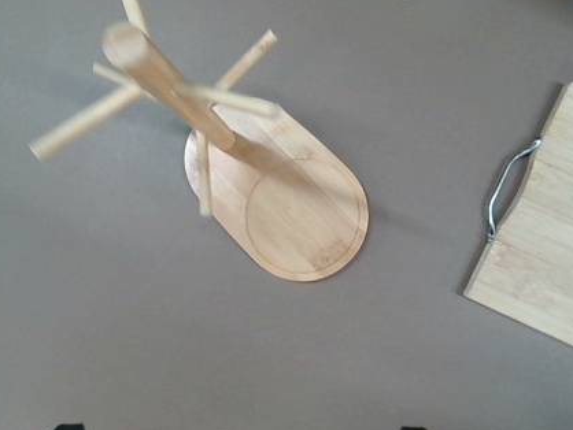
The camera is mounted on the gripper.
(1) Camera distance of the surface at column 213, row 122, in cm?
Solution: 45.7 cm
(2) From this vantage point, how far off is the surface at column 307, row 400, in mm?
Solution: 563 mm
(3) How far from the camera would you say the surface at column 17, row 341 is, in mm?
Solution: 588 mm
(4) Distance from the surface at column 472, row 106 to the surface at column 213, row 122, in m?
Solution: 0.279 m
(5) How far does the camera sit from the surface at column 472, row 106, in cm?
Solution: 56.4 cm
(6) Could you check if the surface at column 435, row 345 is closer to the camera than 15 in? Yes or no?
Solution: no
